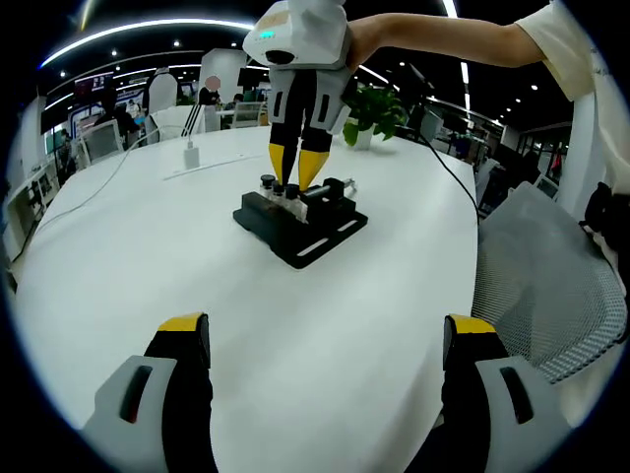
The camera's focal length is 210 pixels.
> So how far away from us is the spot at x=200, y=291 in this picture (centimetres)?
16.5 centimetres
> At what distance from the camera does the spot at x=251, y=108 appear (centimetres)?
265.9 centimetres
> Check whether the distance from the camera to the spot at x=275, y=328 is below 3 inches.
no
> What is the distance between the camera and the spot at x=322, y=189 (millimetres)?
296 millimetres
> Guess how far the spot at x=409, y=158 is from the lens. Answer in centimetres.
86.6 centimetres
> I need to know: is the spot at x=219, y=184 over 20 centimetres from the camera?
yes
